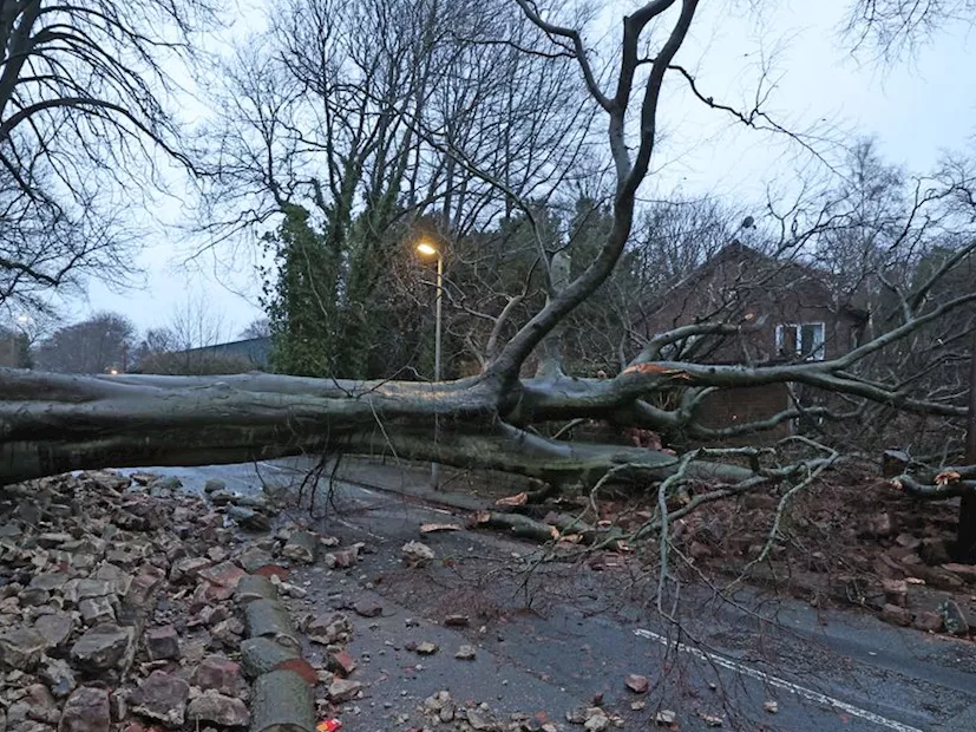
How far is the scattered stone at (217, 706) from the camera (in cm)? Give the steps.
Opposite edges: (187, 704), (249, 713)
Real size ≈ 26.9 cm
Apparent size = √((249 − 187)² + (713 − 704)²) = 63 px
Focal length ≈ 690 px
Depth = focal length × real size / apparent size = 690 × 26.9 / 63 = 294.6 cm
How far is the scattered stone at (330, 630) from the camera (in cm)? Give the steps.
Opposite edges: (303, 631), (351, 625)
Real size ≈ 31.3 cm
Apparent size = √((351 − 303)² + (631 − 625)²) = 48 px
Depth = focal length × real size / apparent size = 690 × 31.3 / 48 = 449.9 cm
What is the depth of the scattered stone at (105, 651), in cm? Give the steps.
Opposite edges: (70, 648), (128, 648)
Real size ≈ 26.8 cm
Apparent size = 128 − 70 = 58 px
Depth = focal length × real size / apparent size = 690 × 26.8 / 58 = 318.8 cm
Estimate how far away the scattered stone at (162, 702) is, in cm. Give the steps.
Opposite edges: (128, 693), (185, 714)
Real size ≈ 26.2 cm
Apparent size = √((185 − 128)² + (714 − 693)²) = 61 px
Depth = focal length × real size / apparent size = 690 × 26.2 / 61 = 296.4 cm
